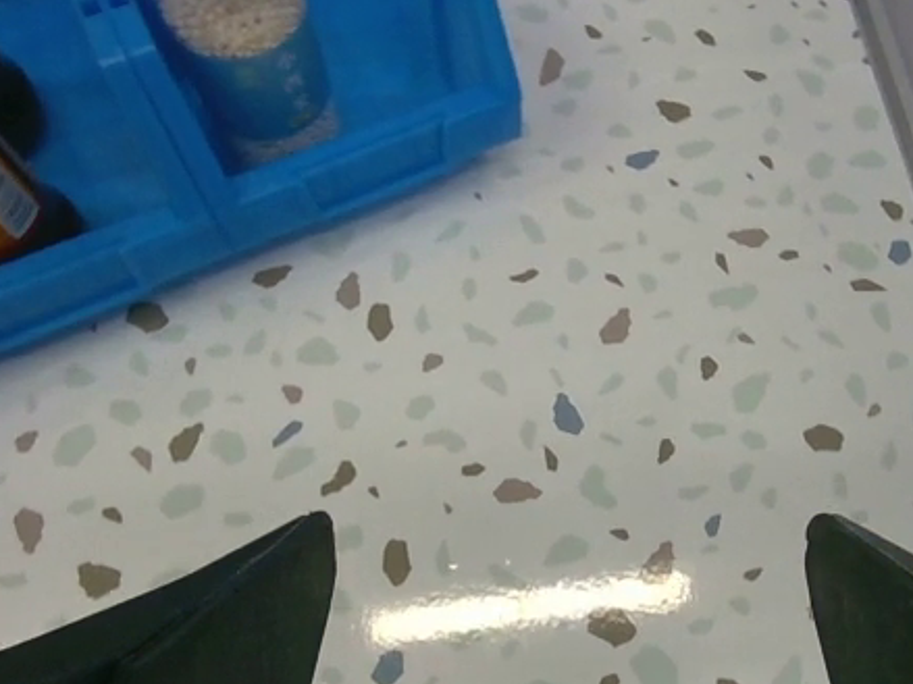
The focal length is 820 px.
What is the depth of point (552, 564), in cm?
36.5
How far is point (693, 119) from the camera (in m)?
0.454
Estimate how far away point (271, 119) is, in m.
0.372
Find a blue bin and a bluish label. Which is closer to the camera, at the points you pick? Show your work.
Blue bin: pixel (404, 13), depth: about 46.5 cm
Bluish label: pixel (265, 96), depth: about 35.9 cm
Depths: 35.9 < 46.5
Closer to the camera: bluish label
